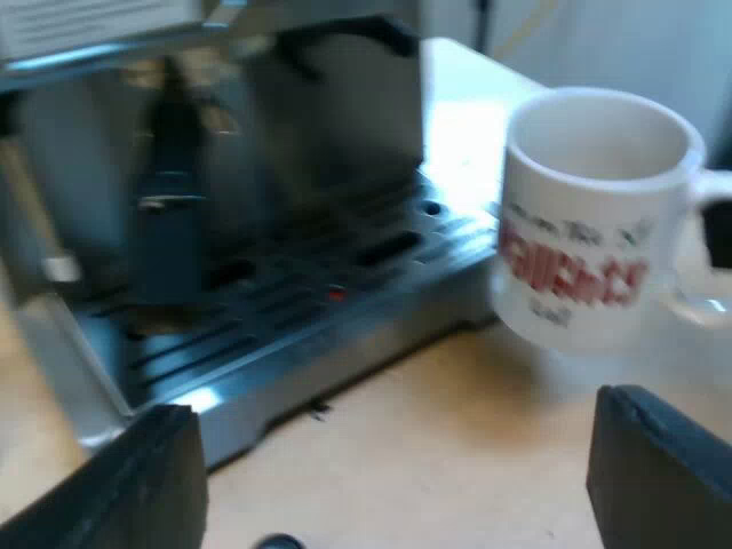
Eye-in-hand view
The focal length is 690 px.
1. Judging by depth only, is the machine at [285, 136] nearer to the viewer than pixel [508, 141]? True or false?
False.
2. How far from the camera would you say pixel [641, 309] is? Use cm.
31.0 cm.
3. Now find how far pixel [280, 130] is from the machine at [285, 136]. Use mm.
6 mm.
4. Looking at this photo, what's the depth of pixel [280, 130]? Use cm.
43.8 cm.
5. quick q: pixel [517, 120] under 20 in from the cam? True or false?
True.
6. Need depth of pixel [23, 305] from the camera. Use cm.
40.1 cm.
